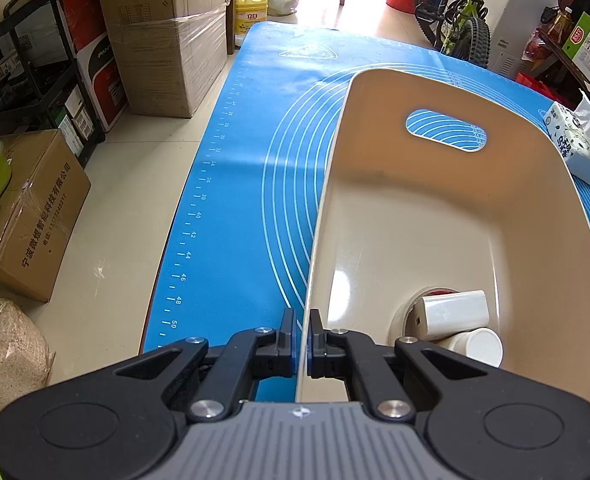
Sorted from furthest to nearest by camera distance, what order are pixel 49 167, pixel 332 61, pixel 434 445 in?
1. pixel 49 167
2. pixel 332 61
3. pixel 434 445

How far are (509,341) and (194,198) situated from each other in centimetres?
31.8

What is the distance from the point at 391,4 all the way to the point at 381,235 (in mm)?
2241

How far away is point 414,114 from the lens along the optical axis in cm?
37.1

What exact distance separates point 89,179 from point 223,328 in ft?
2.834

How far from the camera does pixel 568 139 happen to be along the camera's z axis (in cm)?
34.8

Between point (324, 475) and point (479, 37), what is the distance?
0.821m

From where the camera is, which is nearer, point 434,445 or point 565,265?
point 434,445

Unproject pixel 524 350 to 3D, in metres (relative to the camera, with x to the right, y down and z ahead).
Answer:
(0.194, 0.094, 0.207)

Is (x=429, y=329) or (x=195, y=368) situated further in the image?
(x=429, y=329)

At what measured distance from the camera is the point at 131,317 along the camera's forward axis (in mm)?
652

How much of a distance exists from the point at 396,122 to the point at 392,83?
1.50 inches

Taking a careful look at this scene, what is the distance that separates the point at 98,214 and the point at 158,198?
0.186 meters

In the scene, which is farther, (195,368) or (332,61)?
(332,61)

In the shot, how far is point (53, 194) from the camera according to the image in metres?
0.628

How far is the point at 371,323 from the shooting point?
239 mm

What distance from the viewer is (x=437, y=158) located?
275 millimetres

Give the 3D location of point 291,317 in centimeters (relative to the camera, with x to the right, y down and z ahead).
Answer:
(-0.1, 3.0, 12.1)

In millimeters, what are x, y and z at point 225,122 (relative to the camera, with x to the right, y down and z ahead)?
(-79, -132, 335)

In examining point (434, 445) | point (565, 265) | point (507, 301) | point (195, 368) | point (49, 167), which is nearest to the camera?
point (434, 445)

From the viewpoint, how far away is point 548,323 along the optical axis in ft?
0.617

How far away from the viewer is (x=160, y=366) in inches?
3.00

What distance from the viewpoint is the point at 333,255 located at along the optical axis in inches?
10.30
